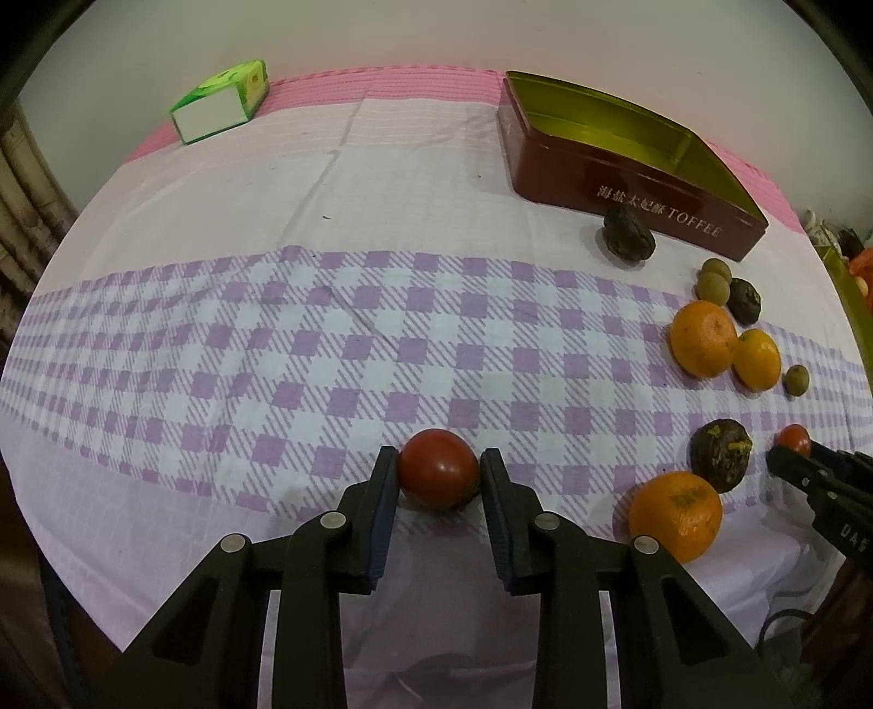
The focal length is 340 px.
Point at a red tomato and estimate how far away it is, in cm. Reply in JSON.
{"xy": [438, 467], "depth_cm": 10.3}
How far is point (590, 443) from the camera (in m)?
0.133
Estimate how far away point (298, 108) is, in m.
0.271
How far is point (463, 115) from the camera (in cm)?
25.7
